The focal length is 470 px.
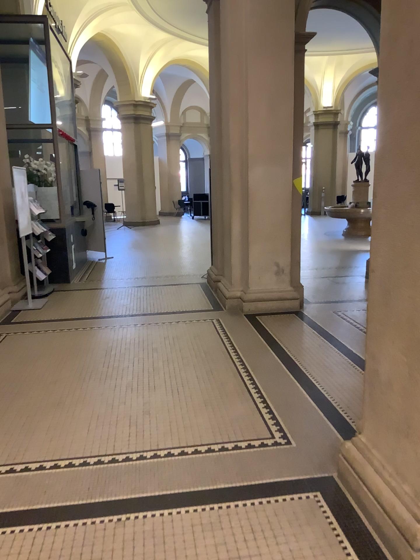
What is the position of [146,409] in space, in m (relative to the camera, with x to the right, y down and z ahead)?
(-0.44, 0.95, 3.25)

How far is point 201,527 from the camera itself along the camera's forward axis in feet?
6.97

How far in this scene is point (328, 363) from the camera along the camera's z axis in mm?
4000

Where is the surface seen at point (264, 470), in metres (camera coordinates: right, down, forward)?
(0.30, 1.07, 2.53)

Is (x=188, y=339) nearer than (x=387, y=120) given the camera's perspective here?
No

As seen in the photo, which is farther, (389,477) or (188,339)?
(188,339)

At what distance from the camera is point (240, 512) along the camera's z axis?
2215mm

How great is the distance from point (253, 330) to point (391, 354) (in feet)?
9.59

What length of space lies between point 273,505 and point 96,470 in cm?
98

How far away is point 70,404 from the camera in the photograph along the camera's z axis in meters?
3.34

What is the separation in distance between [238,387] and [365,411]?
4.89ft

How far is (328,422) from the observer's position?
3.02m

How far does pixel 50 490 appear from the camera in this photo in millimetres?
2408

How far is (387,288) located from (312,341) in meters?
2.60

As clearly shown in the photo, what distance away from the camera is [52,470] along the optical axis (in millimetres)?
2574

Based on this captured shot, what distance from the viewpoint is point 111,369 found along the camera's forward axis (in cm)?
396

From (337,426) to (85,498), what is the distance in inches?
62.1

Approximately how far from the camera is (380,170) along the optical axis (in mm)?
2016

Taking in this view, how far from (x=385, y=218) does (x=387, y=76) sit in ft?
1.91

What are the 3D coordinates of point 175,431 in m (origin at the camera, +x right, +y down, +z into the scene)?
(-0.22, 1.00, 2.96)
